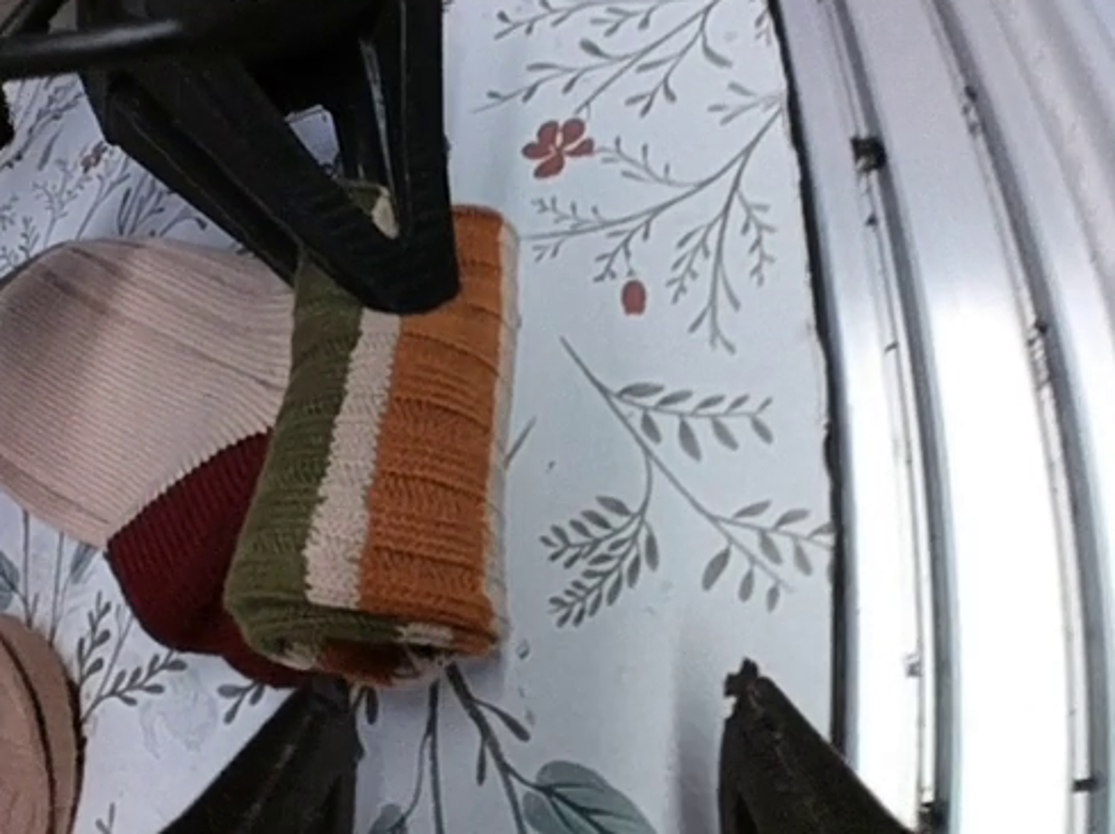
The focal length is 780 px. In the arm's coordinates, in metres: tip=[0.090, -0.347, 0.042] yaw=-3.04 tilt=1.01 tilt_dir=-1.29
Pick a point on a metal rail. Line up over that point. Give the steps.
Metal rail: at (951, 356)
Where the gripper would land: (591, 720)
Gap right in the picture: about 0.074 m
Gap up in the picture: about 0.060 m
Picture right, in the arm's axes = (cos(yaw), sin(yaw)) = (cos(-3.04), sin(-3.04)) = (-0.995, -0.101)
Picture up, in the arm's axes = (-sin(yaw), cos(yaw)) = (0.101, -0.995)
Move = gap right * picture right + gap up * picture up = 0.074 * (-0.995, -0.101) + 0.060 * (0.101, -0.995) = (-0.068, -0.067) m
Goal = tip + move = (0.090, -0.347) + (-0.068, -0.067) = (0.022, -0.414) m
Length of the move = sqrt((-0.068)^2 + (-0.067)^2) = 0.095 m
Lined up before moving (within 0.02 m)? 0.095 >= 0.02, so no
